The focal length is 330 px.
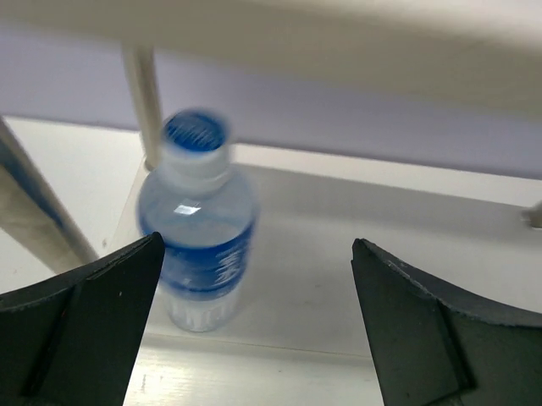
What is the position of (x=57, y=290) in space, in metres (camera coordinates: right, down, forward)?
(-0.055, 0.022, 0.084)

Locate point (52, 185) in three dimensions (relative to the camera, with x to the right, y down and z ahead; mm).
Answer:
(-274, -25, 413)

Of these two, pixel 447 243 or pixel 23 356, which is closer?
pixel 23 356

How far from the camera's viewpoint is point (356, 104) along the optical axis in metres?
0.429

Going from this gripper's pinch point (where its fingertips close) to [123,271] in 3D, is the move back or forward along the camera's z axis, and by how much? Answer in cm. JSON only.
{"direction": "back", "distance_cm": 3.9}

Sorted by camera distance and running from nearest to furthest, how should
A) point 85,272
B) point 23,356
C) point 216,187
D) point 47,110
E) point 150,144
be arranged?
point 23,356, point 85,272, point 216,187, point 150,144, point 47,110

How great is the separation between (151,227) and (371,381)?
12.15 inches

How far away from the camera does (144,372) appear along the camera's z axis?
0.322 metres

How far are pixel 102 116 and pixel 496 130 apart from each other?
554 millimetres

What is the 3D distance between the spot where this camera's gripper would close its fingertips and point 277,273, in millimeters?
187

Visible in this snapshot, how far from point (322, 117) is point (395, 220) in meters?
0.168

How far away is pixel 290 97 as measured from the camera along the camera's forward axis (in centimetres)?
42.1

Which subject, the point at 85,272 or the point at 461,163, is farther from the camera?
the point at 461,163

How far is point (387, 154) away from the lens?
506 mm

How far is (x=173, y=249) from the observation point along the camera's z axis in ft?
0.519

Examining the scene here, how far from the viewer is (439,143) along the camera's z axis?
1.593 feet

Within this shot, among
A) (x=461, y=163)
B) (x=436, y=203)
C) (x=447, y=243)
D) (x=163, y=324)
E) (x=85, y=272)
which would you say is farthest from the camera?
(x=461, y=163)

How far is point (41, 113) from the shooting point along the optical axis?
44.8cm

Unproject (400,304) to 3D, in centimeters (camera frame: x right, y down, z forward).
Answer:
(3.7, 2.9, 9.5)

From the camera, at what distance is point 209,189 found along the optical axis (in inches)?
5.84

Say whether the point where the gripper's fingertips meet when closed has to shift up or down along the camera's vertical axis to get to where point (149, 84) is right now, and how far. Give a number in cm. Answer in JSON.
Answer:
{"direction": "up", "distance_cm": 12.0}

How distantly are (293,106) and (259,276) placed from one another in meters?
0.230

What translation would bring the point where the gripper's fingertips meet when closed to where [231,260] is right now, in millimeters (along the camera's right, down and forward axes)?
(-15, 12, 31)

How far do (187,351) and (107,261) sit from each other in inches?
10.52

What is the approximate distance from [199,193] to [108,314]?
0.202 feet

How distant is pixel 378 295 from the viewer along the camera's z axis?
114 millimetres

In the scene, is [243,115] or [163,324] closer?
[163,324]
